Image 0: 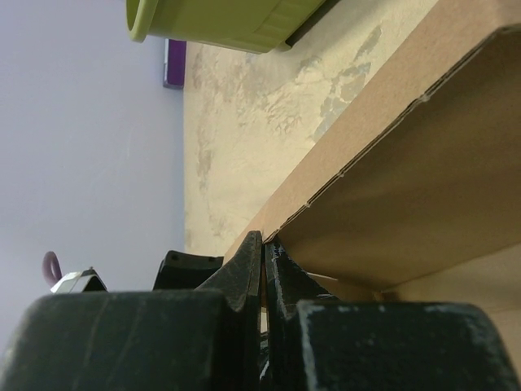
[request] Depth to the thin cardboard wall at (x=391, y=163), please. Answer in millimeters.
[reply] 91 millimeters
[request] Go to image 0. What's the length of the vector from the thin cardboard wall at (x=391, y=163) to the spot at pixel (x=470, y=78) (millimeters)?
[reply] 30 millimeters
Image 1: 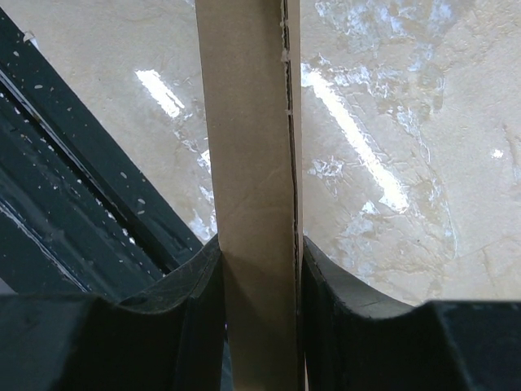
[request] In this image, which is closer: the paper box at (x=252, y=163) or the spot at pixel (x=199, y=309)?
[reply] the spot at pixel (x=199, y=309)
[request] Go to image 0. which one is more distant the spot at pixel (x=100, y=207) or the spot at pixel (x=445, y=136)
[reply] the spot at pixel (x=100, y=207)
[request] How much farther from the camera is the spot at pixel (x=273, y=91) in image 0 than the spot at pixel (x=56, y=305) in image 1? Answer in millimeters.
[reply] 365 millimeters
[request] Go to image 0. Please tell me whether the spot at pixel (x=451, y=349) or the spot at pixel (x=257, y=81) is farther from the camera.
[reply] the spot at pixel (x=257, y=81)
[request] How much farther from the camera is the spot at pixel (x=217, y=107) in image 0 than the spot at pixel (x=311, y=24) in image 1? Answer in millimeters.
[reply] 346 millimeters
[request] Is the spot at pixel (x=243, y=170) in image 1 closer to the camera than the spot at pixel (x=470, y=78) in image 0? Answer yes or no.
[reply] no
